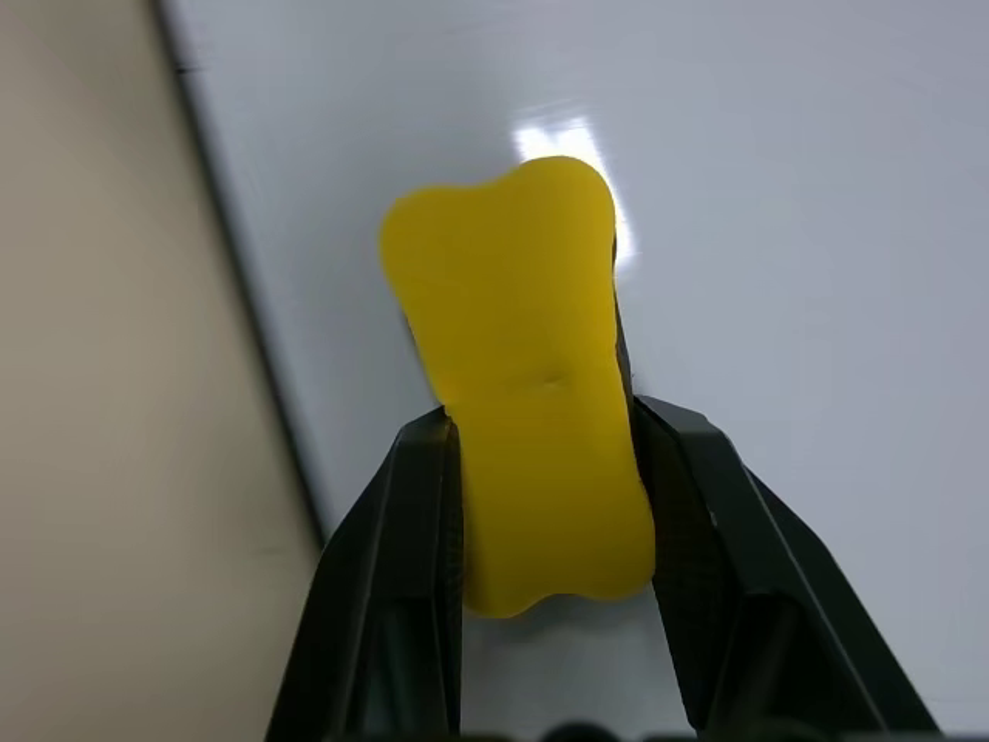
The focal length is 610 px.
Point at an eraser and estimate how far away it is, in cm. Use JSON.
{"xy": [526, 408], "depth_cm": 8.5}
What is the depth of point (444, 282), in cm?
8.9
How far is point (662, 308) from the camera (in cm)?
10.6
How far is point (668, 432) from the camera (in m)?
0.080
